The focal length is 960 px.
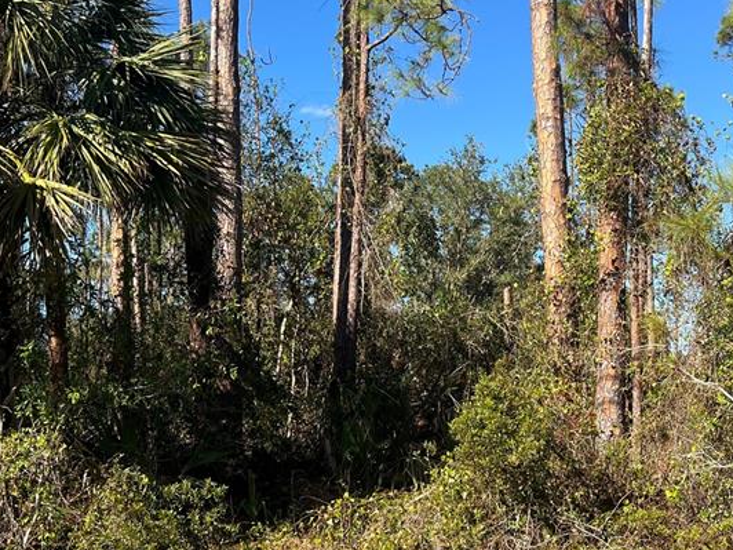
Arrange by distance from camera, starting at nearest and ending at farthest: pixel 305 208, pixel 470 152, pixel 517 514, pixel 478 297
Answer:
1. pixel 517 514
2. pixel 305 208
3. pixel 478 297
4. pixel 470 152

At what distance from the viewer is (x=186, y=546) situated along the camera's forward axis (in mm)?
7539

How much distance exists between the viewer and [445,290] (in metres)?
15.2

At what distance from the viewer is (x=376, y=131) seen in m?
14.4

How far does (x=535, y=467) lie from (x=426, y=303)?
6.44m

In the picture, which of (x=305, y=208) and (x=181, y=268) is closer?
(x=181, y=268)

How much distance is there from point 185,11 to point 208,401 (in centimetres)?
809

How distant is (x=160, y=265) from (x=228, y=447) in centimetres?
280

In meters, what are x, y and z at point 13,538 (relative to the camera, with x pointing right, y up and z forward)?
(-2.71, -2.03, 7.54)

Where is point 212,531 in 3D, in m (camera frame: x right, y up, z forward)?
(-1.28, -2.15, 8.04)

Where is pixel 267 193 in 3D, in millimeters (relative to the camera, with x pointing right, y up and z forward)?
(-1446, 1192, 14759)

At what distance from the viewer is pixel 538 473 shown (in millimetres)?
7635

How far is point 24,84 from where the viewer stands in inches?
319

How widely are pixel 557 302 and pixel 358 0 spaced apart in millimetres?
5150

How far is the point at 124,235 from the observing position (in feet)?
32.4

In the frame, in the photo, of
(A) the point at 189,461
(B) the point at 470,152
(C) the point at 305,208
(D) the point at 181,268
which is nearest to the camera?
(A) the point at 189,461

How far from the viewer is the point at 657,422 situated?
27.1 ft

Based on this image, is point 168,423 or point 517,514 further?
point 168,423

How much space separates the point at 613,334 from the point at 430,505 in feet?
8.53

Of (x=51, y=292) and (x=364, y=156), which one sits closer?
(x=51, y=292)

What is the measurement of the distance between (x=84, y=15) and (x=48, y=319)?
8.72 feet

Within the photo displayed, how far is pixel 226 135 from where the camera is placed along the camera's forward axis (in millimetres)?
9552

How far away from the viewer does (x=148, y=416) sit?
32.0 feet
